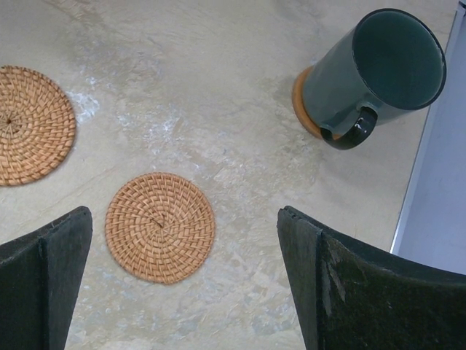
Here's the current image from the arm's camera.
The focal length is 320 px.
### How much space is there between your fingertips and the brown coaster at pixel [7, 114] in mm? Leave out the unit.
211

### The dark green cup, left or right of the fingertips, and how much in mm?
right by 197

### How far is it, along the gripper's heading, from the fingertips to the dark green cup in mm? Leave out the unit.
203

